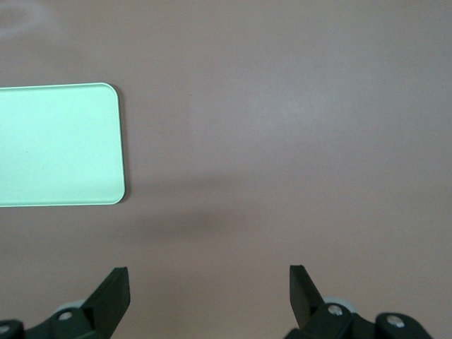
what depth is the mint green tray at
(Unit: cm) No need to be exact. about 61cm
